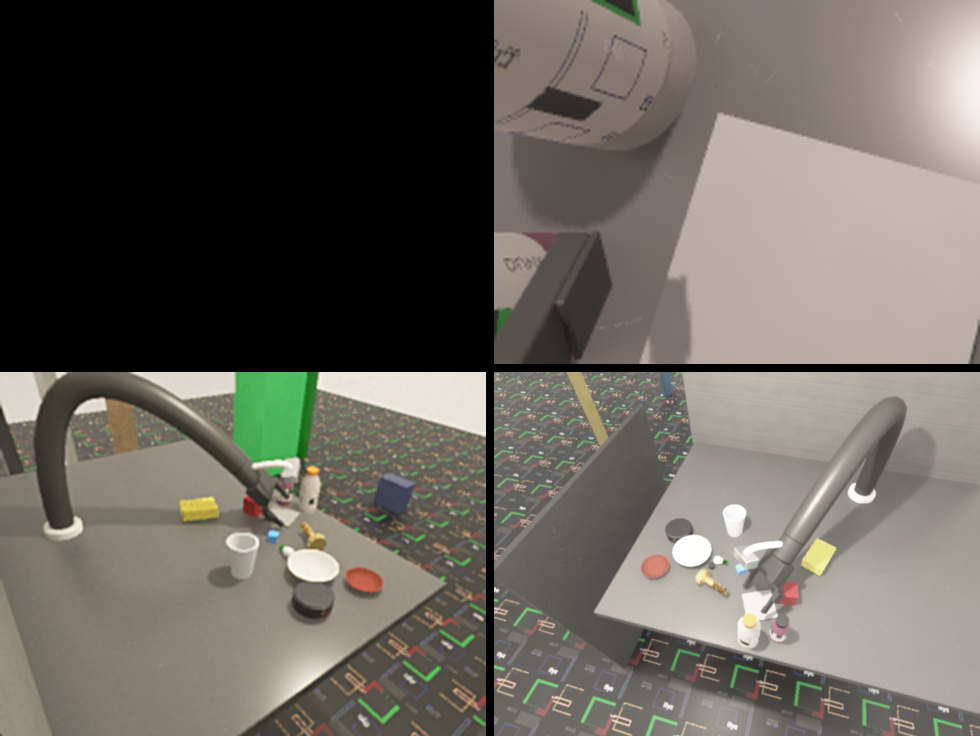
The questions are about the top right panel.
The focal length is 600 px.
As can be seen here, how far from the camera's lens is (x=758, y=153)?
0.165 metres

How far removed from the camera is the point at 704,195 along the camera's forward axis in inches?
6.73

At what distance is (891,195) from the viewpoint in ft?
0.483

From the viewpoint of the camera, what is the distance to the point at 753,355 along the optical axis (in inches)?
6.33

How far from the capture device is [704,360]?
167mm
